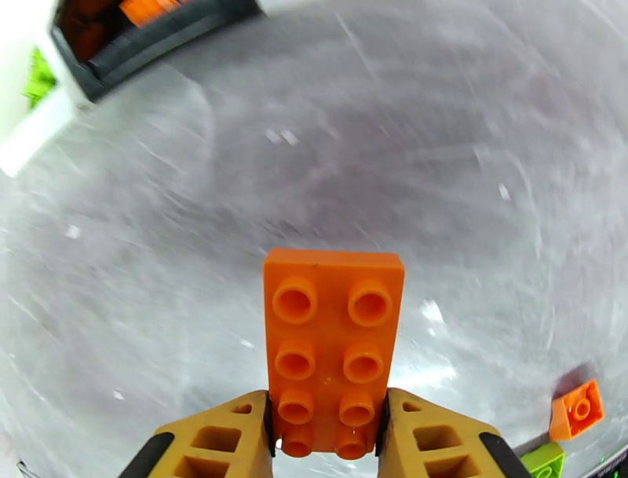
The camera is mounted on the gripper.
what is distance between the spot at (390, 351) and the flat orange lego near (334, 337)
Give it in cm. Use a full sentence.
The vector from the spot at (390, 351) to the flat orange lego near (334, 337) has a length of 1.4 cm.

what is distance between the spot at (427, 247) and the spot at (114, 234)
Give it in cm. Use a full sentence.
The vector from the spot at (427, 247) to the spot at (114, 234) has a length of 19.4 cm.

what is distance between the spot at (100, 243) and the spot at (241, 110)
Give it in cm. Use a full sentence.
The vector from the spot at (100, 243) to the spot at (241, 110) has a length of 13.2 cm.

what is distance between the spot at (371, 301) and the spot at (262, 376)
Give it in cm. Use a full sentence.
The vector from the spot at (371, 301) to the spot at (262, 376) has a length of 13.2 cm.

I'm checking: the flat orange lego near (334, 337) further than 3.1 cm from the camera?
Yes

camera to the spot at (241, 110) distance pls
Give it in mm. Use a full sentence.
Relative to the camera, the spot at (241, 110) sits at a depth of 171 mm.

